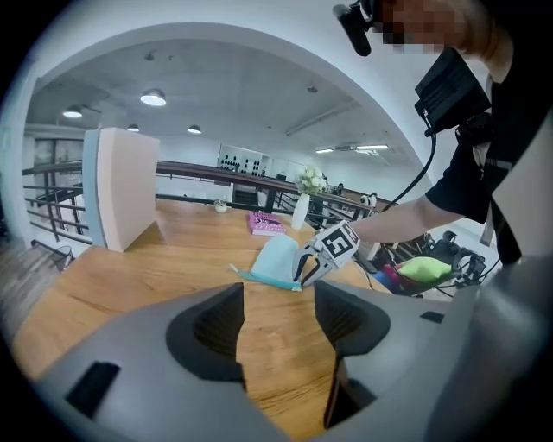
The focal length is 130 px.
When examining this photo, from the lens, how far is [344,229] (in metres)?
0.257

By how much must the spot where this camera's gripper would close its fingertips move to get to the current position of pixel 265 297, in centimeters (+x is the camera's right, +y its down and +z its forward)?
(-3.6, 13.3, 17.4)

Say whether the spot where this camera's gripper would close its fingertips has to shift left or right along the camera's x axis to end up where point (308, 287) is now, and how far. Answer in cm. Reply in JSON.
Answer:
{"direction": "right", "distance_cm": 8.2}

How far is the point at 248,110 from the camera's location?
151.16 inches

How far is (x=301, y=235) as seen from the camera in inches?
27.51

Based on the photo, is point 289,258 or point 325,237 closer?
point 325,237

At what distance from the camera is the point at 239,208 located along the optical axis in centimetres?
97.8

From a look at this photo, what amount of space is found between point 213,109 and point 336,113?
4.237 meters

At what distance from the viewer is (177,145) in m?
4.276

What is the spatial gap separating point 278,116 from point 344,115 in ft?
7.679

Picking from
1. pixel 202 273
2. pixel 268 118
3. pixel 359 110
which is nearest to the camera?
pixel 202 273

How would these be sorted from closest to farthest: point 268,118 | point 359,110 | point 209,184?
point 359,110 → point 268,118 → point 209,184

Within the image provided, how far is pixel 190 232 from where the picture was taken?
1.458 feet

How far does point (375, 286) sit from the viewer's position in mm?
387

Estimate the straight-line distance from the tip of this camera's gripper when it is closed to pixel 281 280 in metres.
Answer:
0.248

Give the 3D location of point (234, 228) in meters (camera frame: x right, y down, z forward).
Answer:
(-0.194, 0.040, 0.574)

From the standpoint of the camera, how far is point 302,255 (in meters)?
0.339

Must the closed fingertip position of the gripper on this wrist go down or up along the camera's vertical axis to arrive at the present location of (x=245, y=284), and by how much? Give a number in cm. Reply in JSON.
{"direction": "down", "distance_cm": 11.2}

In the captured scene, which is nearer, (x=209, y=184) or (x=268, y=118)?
(x=268, y=118)

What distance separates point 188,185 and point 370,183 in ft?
24.842

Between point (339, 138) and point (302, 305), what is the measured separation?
18.927 ft

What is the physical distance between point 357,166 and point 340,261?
6.031 metres

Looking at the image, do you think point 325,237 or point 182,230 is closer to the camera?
point 325,237

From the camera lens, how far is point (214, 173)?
0.805 m

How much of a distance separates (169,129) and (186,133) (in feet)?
2.437

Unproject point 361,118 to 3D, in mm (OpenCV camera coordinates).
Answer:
(2330, -2802, 2700)

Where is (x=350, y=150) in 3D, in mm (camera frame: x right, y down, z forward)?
(2686, -2547, 4119)
